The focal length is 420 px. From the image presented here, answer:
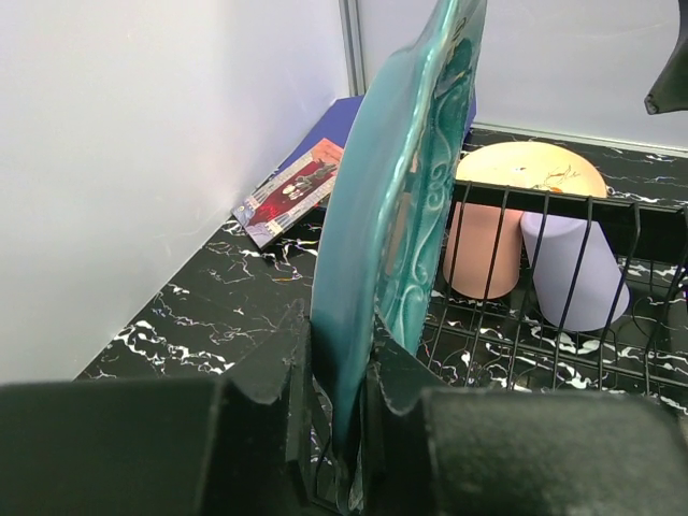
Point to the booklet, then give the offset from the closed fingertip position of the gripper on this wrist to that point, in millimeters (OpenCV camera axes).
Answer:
(288, 194), offset (-85, -123, 495)

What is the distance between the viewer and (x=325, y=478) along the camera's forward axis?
0.379 metres

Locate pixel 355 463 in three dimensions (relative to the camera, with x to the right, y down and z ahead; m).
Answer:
(0.003, 0.052, 0.107)

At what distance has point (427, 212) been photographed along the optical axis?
0.228 metres

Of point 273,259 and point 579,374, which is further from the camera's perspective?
point 273,259

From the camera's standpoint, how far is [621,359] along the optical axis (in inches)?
16.96

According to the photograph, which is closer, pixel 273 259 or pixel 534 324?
pixel 534 324

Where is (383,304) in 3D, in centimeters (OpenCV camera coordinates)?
(1.7, 2.0, 19.2)

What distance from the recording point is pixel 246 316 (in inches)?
21.04

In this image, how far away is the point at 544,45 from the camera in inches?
27.68

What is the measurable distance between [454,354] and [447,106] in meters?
0.323

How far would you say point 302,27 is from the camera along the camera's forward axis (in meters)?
0.712

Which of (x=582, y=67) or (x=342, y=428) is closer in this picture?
(x=342, y=428)

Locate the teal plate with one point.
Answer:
[399, 215]

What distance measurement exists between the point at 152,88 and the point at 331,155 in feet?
0.889

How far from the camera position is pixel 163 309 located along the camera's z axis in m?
0.561

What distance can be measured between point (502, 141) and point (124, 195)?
23.50 inches

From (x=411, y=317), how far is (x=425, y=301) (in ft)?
0.050

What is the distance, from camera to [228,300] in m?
0.557
